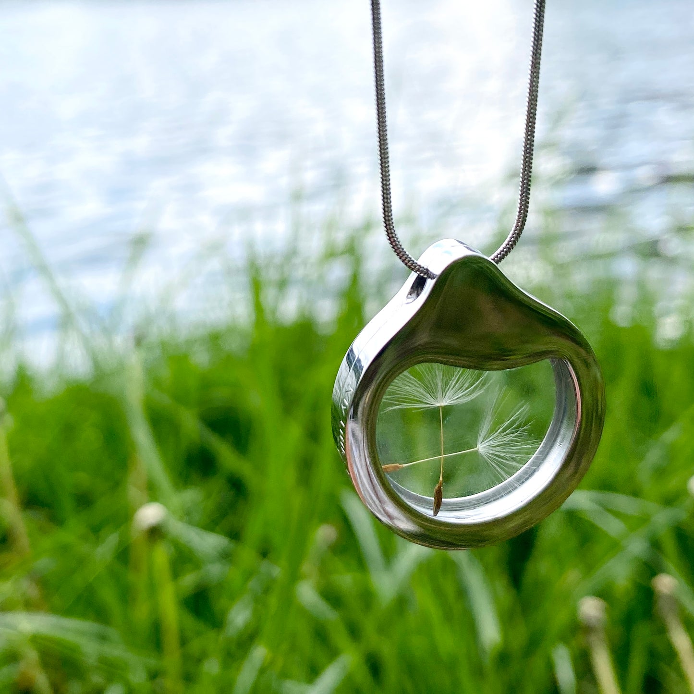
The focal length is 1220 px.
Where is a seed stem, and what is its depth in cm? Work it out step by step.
Location: (424, 460)
Edges: (383, 469), (477, 449)
Size in the image = sqrt((477 - 383)^2 + (469 - 449)^2) = 96 px
Real size: about 1.1 cm
Depth = focal length * real size / size in the image = 1220 * 1.1 / 96 = 14.0 cm
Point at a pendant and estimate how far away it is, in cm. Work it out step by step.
Location: (467, 406)
Edges: (456, 547), (477, 252)
Size in the image = sqrt((477 - 456)^2 + (547 - 252)^2) = 296 px
Real size: about 3.5 cm
Depth = focal length * real size / size in the image = 1220 * 3.5 / 296 = 14.4 cm
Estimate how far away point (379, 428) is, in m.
0.144
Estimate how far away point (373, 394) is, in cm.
14.0
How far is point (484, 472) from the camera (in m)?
0.149
